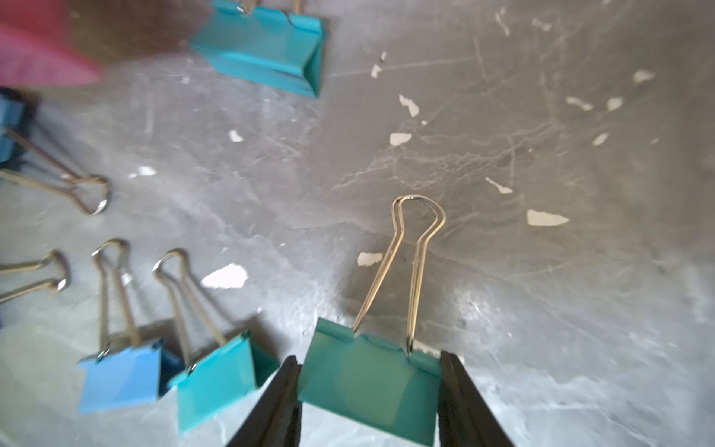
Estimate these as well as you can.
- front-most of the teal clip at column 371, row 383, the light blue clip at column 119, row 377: teal clip
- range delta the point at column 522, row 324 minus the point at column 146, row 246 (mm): -23
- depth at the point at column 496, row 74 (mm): 106
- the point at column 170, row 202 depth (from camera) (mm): 133
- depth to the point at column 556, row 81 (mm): 103
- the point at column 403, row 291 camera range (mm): 121
